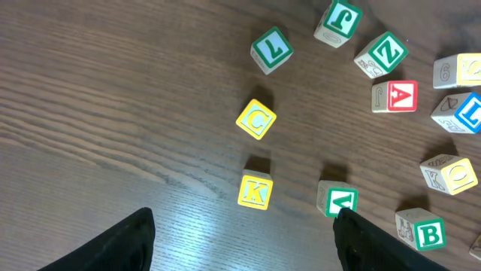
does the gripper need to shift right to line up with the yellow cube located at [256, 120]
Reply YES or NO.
YES

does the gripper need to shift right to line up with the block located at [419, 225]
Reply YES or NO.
YES

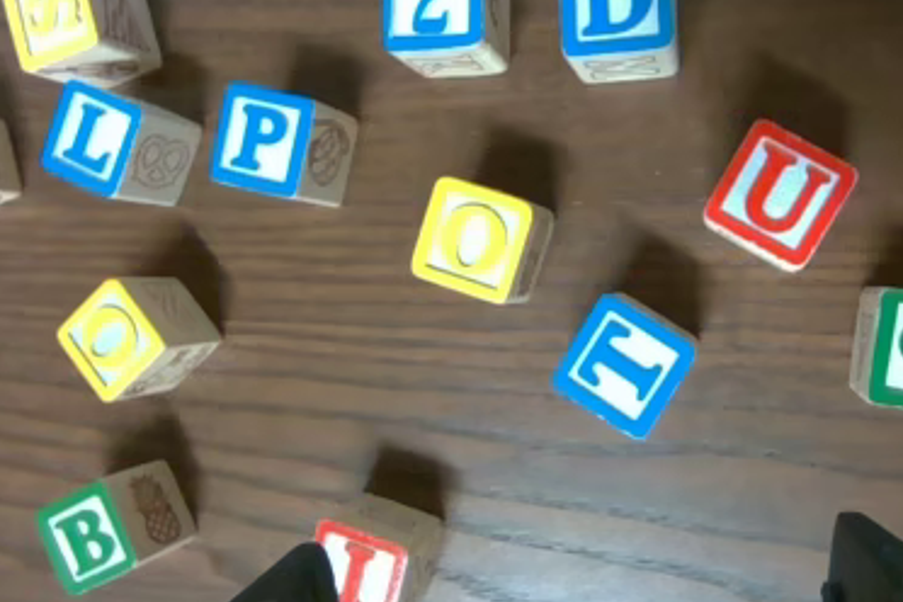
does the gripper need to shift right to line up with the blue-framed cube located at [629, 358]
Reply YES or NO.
YES

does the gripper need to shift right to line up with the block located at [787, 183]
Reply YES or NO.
YES

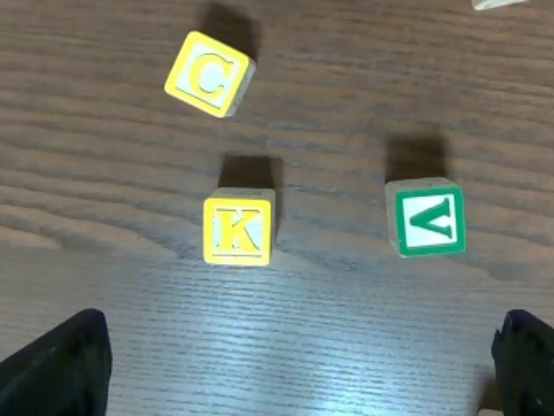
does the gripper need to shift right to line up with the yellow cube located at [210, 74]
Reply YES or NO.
NO

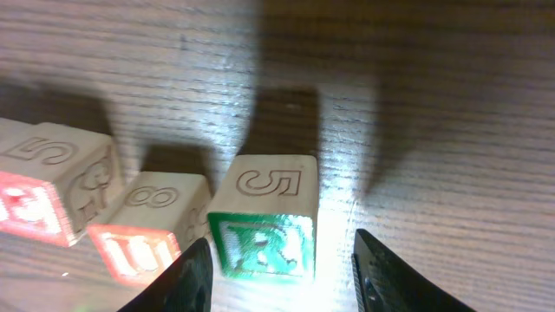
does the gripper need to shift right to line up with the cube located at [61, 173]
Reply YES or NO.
NO

